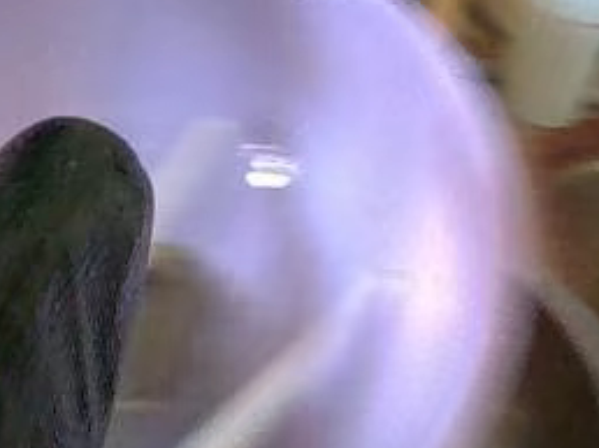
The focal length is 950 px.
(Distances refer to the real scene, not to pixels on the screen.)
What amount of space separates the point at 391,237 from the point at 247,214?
3.9cm

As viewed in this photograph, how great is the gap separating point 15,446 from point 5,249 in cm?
1.5

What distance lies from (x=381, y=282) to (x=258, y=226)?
0.120 feet

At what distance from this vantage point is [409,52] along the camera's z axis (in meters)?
0.208

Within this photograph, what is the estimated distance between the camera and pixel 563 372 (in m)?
0.236

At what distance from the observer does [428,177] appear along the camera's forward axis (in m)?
0.217

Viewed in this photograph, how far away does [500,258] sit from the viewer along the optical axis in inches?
7.30

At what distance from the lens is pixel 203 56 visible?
23.5cm

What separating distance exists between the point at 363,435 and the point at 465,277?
0.126 feet

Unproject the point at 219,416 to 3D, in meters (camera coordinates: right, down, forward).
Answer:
(-0.017, 0.041, 0.205)

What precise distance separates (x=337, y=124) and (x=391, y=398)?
70 mm

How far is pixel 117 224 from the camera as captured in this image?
0.092 meters

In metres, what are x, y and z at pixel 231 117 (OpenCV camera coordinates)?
(-0.017, -0.027, 0.238)

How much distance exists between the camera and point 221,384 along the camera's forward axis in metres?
0.213

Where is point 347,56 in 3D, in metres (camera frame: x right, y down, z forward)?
(0.012, -0.041, 0.226)

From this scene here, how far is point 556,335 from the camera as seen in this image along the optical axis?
0.799 feet

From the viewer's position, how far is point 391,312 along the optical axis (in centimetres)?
21.3

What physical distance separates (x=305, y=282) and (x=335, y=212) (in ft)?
0.060
